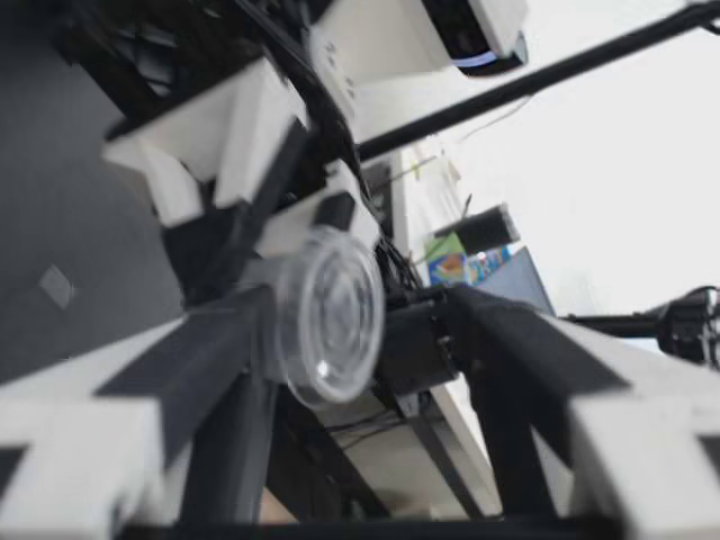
The point at <16, 62> has a depth from the camera of 404 millimeters.
The point at <21, 95> sits 399 millimeters from the camera.
From where the picture was taken, the point at <33, 306> is about 350 millimeters away.
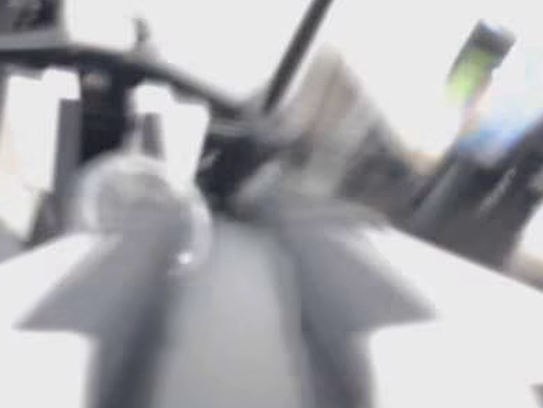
The point at <286, 397> has a depth from the camera of 579 millimeters.
The point at <387, 179> sits 972 millimeters from the camera.
From where the picture was taken, the point at <13, 252> is about 559 millimeters away.
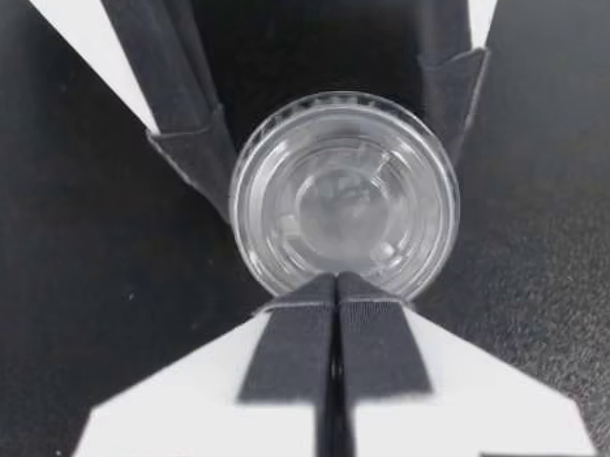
The point at <125, 348> has a depth from the camera of 184 millimeters.
The point at <394, 94> sits 203 millimeters from the camera.
From where the picture was taken, the point at <177, 327> is about 185 millimeters away.
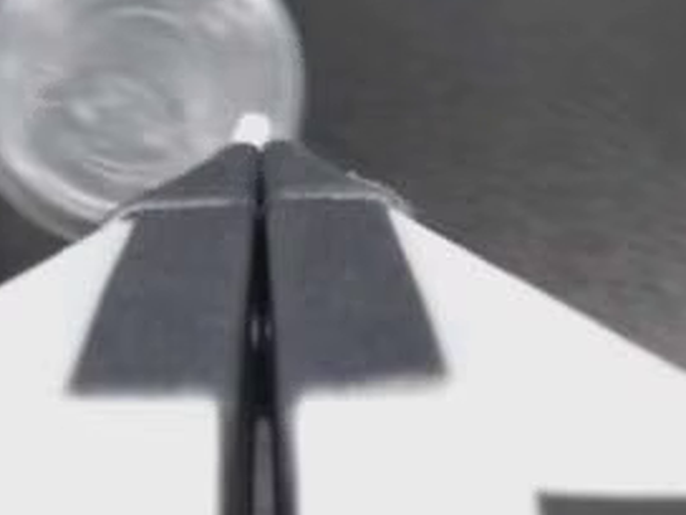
The point at <387, 1> has a depth from the camera of 257 millimeters.
The point at <488, 89> sits 258 millimeters from the camera.
From where the picture was taken, the point at <682, 311> is about 259 millimeters away.
